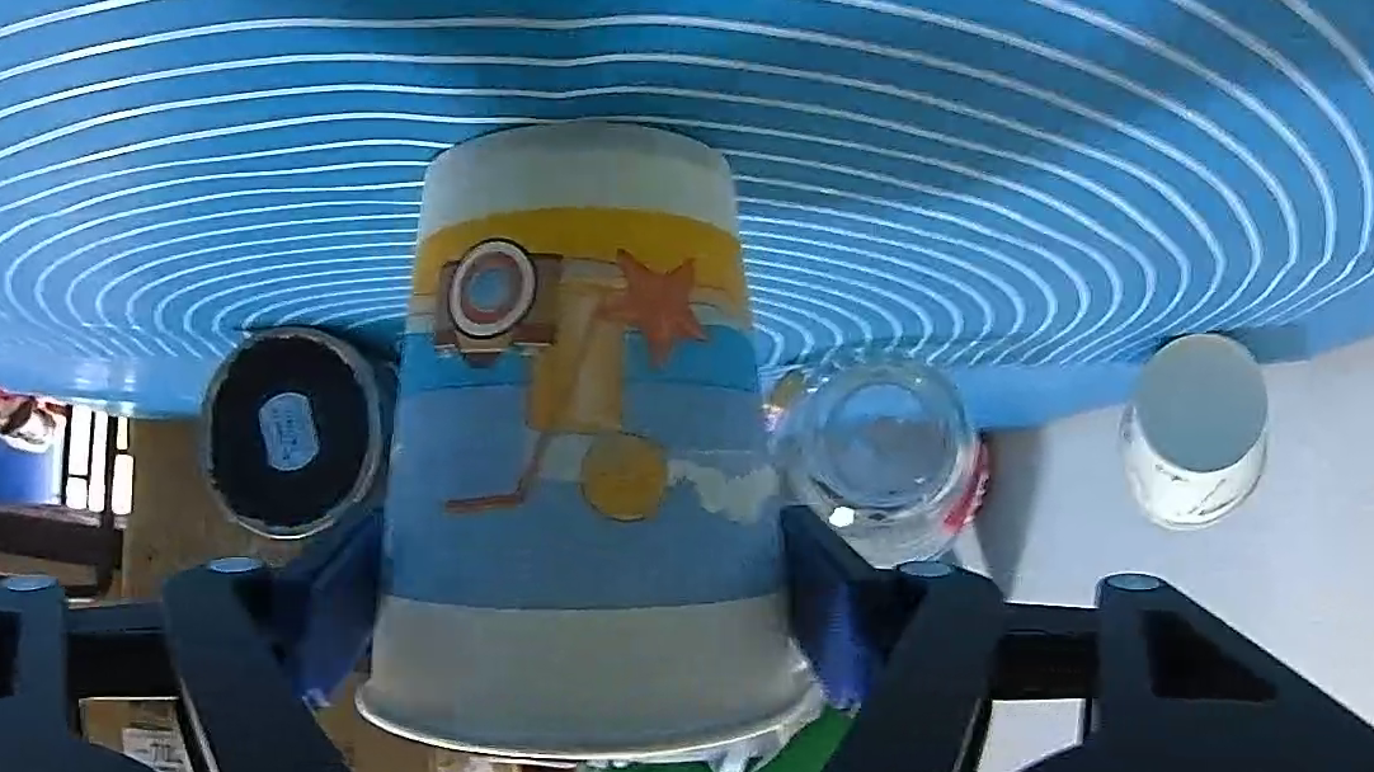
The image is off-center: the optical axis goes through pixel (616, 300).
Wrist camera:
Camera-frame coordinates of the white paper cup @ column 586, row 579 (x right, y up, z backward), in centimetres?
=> (-0.2, -3.0, -10.4)
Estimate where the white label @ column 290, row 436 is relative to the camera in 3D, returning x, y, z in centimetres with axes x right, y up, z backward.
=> (-9.4, -3.7, -27.5)
